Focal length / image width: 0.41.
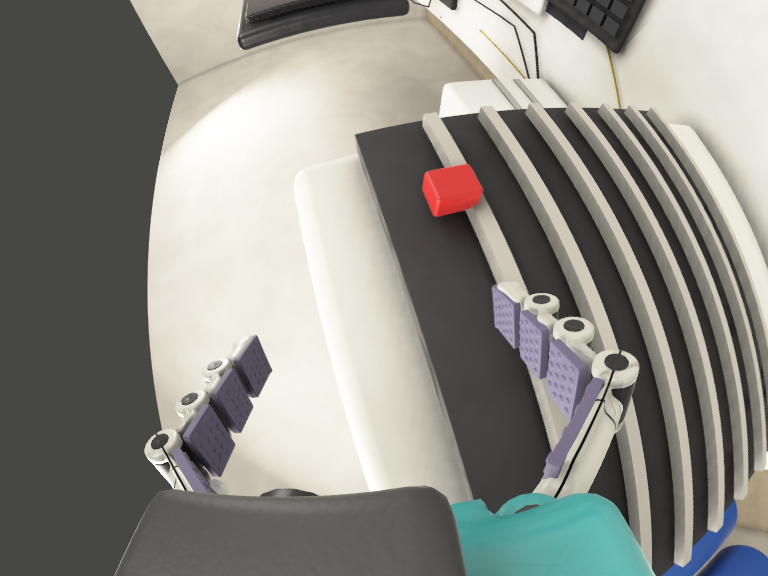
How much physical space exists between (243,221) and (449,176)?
1.84 metres

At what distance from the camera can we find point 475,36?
90.8 cm

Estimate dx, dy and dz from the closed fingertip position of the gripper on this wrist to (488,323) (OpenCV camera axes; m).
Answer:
(0.074, 0.003, 0.053)

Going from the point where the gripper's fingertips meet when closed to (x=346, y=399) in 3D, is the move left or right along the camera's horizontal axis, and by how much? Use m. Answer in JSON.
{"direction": "left", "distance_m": 0.024}

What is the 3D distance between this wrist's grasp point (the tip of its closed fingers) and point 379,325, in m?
0.09

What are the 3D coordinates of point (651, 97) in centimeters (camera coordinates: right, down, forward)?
(55.7, -39.7, 39.3)

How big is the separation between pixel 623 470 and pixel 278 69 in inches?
126.98

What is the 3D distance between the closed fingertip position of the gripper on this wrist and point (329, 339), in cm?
10.1

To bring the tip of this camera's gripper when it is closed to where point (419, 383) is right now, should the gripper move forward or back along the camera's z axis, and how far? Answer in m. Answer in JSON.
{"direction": "forward", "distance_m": 0.071}

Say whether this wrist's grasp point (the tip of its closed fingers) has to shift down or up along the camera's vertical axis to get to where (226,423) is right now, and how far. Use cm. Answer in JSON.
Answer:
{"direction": "down", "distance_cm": 3.5}

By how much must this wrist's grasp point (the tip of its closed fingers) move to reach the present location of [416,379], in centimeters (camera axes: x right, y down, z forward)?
(2.8, 4.6, 7.2)

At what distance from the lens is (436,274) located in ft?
0.70

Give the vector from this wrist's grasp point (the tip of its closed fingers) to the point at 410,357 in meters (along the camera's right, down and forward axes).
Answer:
(0.023, 0.030, 0.077)

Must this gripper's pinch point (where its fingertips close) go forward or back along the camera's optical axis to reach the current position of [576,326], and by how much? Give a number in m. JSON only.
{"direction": "back", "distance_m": 0.057}

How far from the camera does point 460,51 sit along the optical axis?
224.2 centimetres

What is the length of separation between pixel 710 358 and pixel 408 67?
9.205 feet

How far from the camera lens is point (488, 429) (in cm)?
18.0

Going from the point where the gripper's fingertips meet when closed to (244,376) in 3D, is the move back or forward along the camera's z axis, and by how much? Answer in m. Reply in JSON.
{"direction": "back", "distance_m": 0.020}

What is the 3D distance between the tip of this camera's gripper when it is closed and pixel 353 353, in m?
0.09

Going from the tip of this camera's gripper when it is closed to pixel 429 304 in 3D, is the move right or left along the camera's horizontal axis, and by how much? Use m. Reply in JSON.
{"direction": "right", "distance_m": 0.034}
